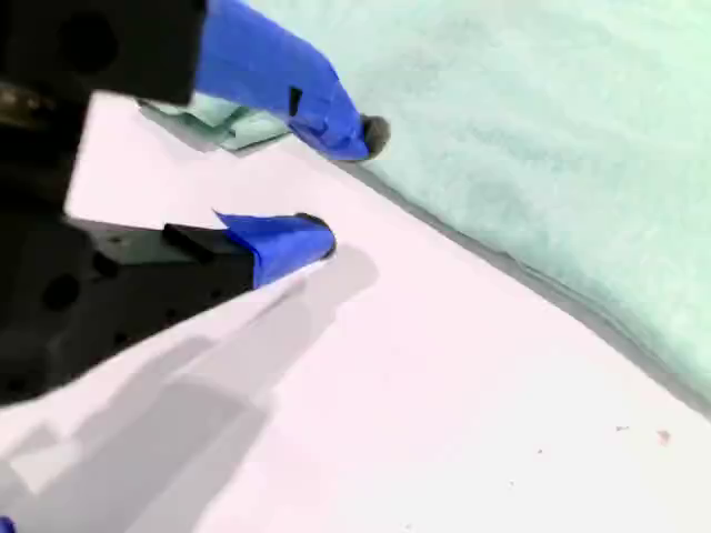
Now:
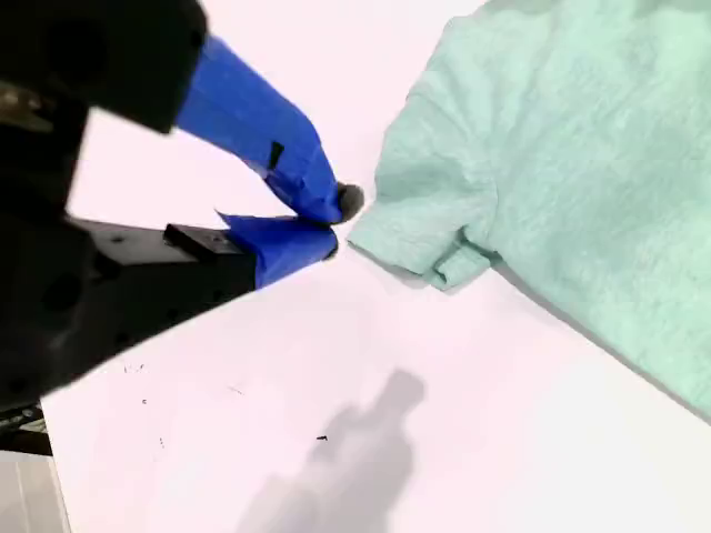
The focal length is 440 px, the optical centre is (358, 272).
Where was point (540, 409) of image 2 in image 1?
[340, 207]
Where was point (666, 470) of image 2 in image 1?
[429, 231]
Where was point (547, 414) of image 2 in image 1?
[344, 210]
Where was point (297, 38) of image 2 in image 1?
out of view
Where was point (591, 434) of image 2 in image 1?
[377, 217]
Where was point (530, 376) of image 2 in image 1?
[338, 187]
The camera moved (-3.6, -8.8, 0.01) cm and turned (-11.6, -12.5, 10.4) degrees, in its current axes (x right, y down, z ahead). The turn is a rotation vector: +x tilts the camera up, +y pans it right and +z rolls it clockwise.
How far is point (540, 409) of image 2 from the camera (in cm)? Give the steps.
In image 1: (340, 207)
Lens distortion: small
Without the rotation = (340, 207) rotated by (11.6, 12.5, -10.4) degrees = (417, 106)
Disparity in y = 106 - 409 = -303 px
Pixels from centre = 106 - 272 = -166 px
Depth = (focal length * move down - pixels from centre * move ahead) / disparity = (440 * (-8.8) - (-166) * 0.01) / (-303) = (-3872 - (-1.66)) / (-303) = -3870.34 / (-303) = 12.8 cm
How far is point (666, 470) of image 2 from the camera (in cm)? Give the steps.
In image 1: (429, 231)
Lens distortion: small
Without the rotation = (429, 231) rotated by (11.6, 12.5, -10.4) degrees = (520, 110)
Disparity in y = 110 - 470 = -360 px
Pixels from centre = 110 - 272 = -162 px
Depth = (focal length * move down - pixels from centre * move ahead) / disparity = (440 * (-8.8) - (-162) * 0.01) / (-360) = (-3872 - (-1.62)) / (-360) = -3870.38 / (-360) = 10.8 cm
